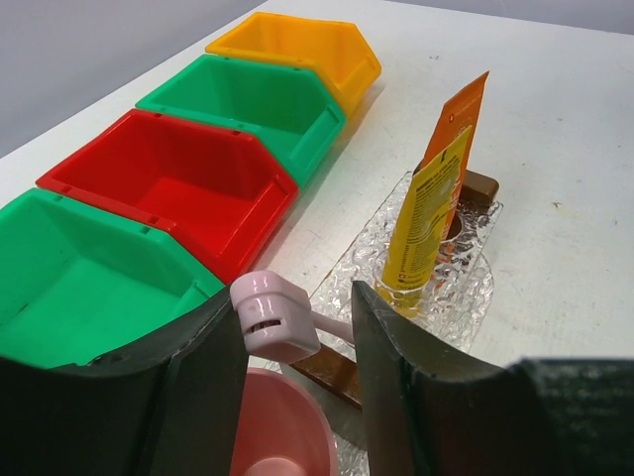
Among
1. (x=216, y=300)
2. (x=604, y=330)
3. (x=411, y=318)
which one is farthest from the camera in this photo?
(x=604, y=330)

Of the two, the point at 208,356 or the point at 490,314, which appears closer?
the point at 208,356

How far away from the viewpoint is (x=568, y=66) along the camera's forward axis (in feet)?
1.74

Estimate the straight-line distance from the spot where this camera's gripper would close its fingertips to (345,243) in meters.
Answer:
0.21

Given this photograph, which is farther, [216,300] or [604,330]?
[604,330]

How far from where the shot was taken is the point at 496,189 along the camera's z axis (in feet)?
0.91

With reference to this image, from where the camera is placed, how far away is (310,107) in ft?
1.40

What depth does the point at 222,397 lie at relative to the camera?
0.10 metres

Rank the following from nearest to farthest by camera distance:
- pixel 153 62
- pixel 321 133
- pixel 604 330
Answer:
pixel 604 330 < pixel 321 133 < pixel 153 62

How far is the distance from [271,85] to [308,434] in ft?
1.20

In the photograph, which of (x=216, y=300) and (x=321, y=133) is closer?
(x=216, y=300)

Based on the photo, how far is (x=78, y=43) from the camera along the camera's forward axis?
0.55 meters

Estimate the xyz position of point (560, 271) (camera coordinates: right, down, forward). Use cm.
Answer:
(20.4, 2.4, 32.1)

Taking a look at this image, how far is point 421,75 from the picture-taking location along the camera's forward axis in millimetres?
540

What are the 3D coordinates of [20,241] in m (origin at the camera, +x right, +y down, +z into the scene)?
(-0.236, -0.001, 0.308)

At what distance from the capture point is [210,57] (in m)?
0.44

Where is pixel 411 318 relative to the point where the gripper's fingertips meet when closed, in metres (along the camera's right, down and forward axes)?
(0.067, 0.032, 0.102)

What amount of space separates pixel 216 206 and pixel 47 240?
0.15m

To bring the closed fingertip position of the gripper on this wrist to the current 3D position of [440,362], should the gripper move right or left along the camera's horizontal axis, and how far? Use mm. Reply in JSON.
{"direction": "right", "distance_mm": 28}

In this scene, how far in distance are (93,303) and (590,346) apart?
0.39 metres

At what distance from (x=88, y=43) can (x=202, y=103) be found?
0.25 metres

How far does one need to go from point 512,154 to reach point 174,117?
0.35m

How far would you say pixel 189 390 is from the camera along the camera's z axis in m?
0.08

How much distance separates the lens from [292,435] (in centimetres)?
19.4

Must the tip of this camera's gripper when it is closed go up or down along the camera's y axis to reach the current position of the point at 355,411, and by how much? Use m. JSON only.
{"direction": "down", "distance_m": 0.068}

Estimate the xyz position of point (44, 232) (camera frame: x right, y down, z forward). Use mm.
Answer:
(-227, -8, 323)

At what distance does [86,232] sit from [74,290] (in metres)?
0.06
